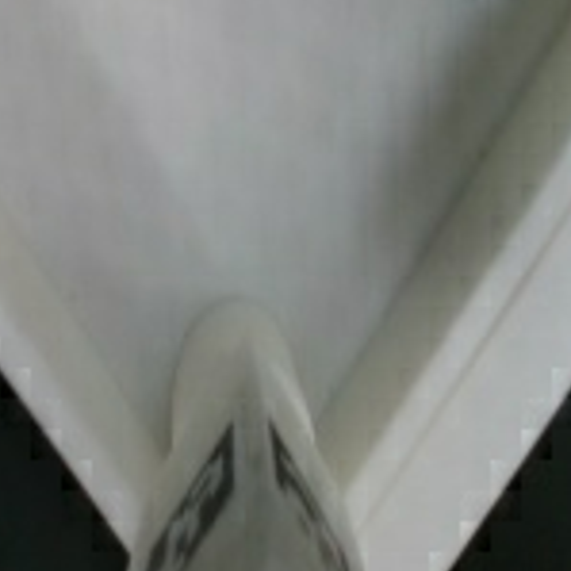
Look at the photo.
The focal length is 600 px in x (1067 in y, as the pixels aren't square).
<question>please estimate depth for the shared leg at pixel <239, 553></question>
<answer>It's about 2.8 inches away.</answer>
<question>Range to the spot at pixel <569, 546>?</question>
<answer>Its depth is about 7.6 inches.</answer>
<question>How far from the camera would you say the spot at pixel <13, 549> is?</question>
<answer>It's 6.3 inches away.</answer>
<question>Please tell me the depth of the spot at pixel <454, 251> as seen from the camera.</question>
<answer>Estimated at 6.1 inches.</answer>
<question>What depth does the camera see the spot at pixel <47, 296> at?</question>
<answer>Approximately 5.6 inches.</answer>
